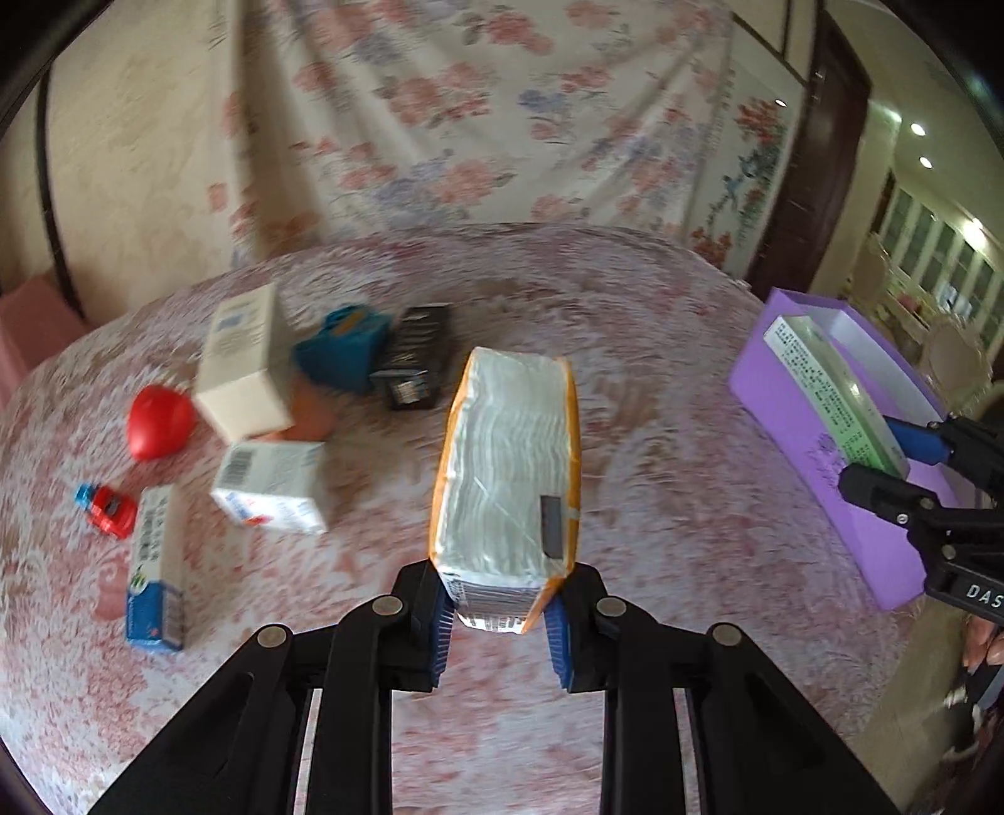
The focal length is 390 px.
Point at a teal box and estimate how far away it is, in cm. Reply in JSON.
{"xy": [342, 347], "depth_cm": 26.2}
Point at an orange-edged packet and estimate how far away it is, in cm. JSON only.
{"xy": [509, 464], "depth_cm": 6.8}
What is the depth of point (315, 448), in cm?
20.6
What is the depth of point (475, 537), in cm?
6.0
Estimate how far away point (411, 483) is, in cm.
23.9
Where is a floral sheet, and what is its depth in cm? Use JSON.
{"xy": [470, 113], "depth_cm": 56.3}
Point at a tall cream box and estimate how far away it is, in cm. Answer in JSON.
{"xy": [241, 363], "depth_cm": 18.4}
